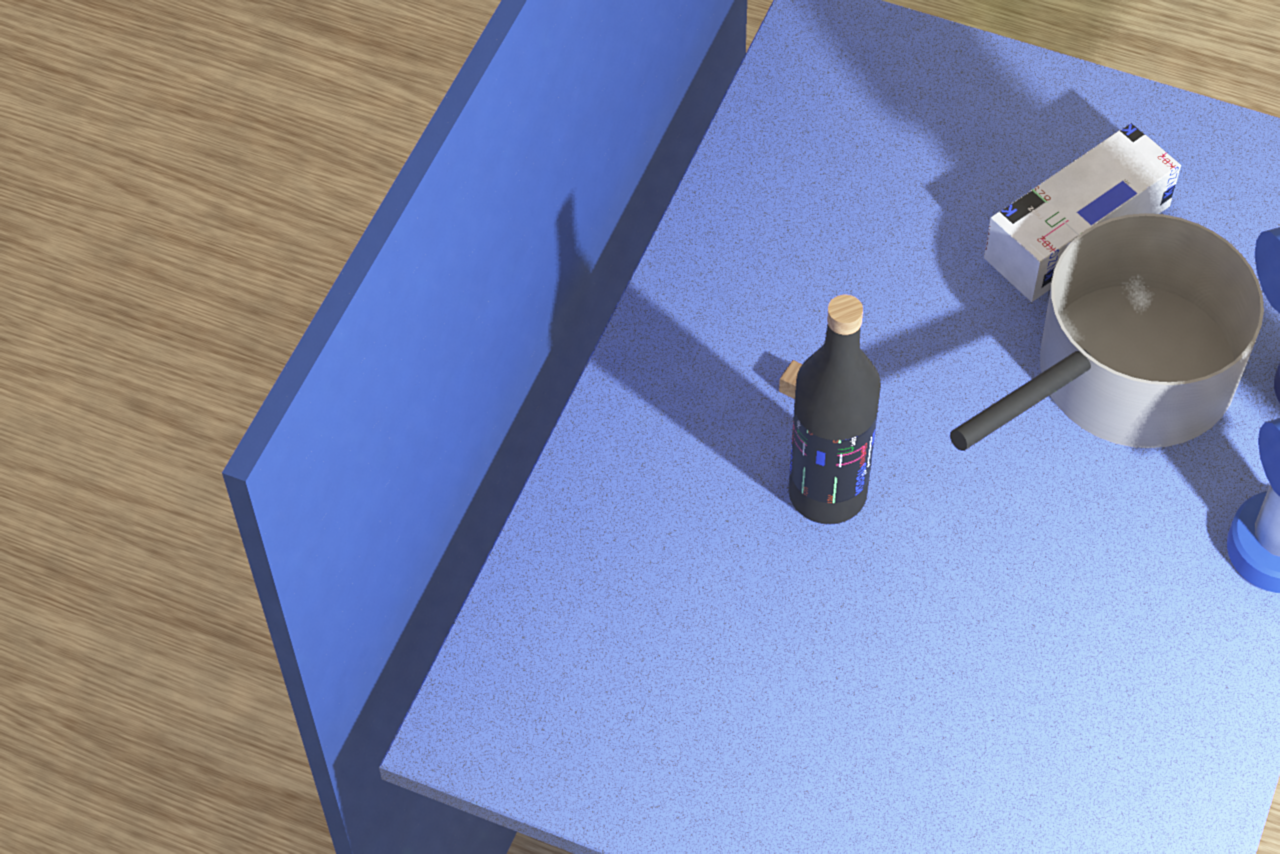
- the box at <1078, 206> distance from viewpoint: 2.46 m
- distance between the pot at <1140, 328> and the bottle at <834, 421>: 0.43 m
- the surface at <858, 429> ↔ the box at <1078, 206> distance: 0.41 m
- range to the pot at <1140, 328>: 2.46 m
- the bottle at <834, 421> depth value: 2.20 m
